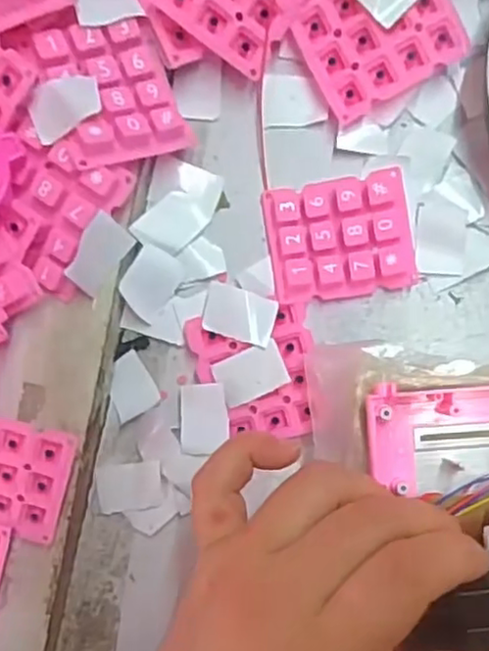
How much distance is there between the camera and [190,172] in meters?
0.297

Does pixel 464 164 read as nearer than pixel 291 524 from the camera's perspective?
No

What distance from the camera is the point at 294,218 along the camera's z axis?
0.284m

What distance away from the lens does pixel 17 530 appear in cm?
27.2

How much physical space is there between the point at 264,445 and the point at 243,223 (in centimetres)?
11.0

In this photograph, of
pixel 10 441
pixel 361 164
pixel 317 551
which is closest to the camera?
pixel 317 551

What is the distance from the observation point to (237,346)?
279 millimetres

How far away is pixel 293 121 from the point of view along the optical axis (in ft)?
0.965

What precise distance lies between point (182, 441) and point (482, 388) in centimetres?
12.4

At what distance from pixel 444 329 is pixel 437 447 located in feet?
0.192

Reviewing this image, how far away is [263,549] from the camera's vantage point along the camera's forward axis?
0.199 m

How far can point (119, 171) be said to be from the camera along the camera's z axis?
27.5 centimetres

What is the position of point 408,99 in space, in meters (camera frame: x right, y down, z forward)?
(0.070, -0.094, 0.290)

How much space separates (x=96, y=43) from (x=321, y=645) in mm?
238

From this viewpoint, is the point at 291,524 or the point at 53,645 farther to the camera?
the point at 53,645

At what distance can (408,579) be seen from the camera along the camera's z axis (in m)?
0.172

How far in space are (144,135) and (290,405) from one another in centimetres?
12.1

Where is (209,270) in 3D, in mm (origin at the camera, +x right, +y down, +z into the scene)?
(-14, -22, 292)

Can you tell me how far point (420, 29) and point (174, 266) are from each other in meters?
0.137

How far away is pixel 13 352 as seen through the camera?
29.1cm

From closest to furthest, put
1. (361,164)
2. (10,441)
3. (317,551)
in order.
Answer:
(317,551) → (10,441) → (361,164)

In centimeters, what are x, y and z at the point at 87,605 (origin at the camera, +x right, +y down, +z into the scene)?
(-7.0, 12.5, 28.7)

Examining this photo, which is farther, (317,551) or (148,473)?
(148,473)
